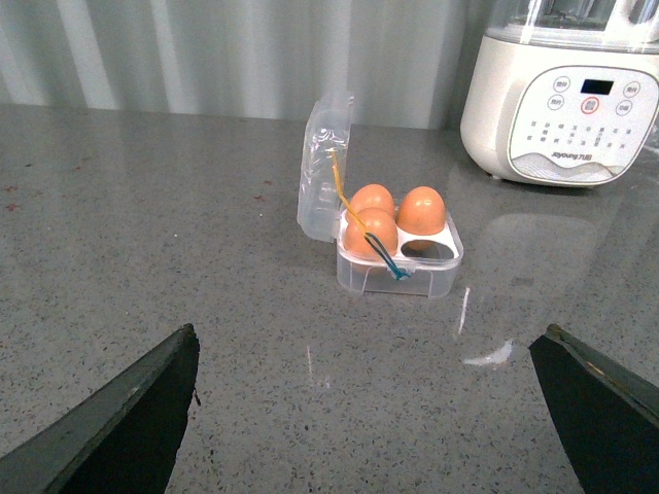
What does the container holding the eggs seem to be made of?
It seems to be made of clear plastic.
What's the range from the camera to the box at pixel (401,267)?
~30.8cm
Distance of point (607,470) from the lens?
~7.9cm
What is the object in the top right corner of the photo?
A white kitchen appliance
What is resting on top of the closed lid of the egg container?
The lid of the egg container is not closed; it is standing open.
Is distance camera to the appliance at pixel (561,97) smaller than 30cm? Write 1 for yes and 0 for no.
0
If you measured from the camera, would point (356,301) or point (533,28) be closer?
Point (356,301)
